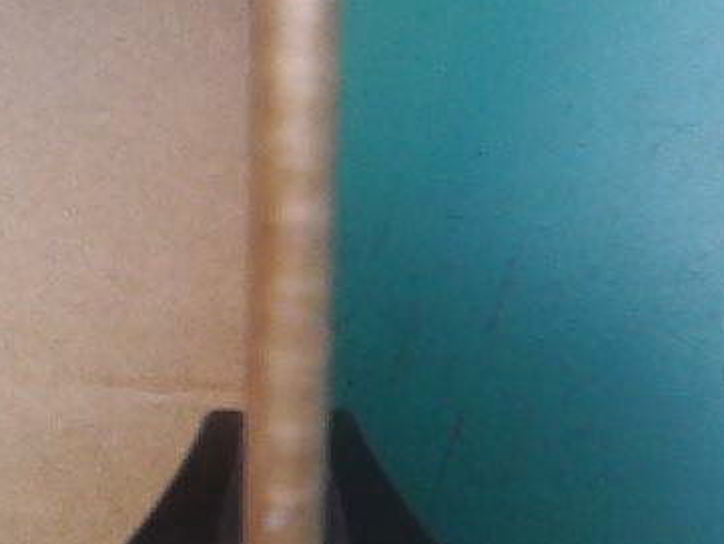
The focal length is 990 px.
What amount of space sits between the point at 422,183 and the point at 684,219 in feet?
0.278

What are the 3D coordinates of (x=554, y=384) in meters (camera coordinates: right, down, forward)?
(0.059, 0.034, 0.314)

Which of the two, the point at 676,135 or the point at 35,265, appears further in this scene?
the point at 676,135

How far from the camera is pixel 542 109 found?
0.335 m

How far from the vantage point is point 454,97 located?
34.8 cm

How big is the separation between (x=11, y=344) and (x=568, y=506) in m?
0.198

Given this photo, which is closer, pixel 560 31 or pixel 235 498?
pixel 235 498

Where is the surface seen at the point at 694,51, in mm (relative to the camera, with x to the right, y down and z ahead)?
(104, -70, 321)

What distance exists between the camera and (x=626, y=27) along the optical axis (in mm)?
331

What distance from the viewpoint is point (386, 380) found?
0.335 meters

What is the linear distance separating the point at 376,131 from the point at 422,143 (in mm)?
18

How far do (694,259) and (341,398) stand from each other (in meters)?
0.119

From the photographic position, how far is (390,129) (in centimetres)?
35.4

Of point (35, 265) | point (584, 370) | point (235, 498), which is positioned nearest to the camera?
point (235, 498)

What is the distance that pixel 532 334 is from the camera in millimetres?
320

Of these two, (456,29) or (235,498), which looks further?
(456,29)

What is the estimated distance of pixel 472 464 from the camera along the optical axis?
31.8cm

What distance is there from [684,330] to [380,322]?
0.311ft

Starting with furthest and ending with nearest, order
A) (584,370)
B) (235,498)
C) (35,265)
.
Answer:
(584,370), (35,265), (235,498)

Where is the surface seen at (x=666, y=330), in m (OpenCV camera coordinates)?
(0.090, 0.017, 0.306)

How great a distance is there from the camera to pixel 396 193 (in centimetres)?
34.8

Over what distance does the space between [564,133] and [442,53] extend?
0.054 metres

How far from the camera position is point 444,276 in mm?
335
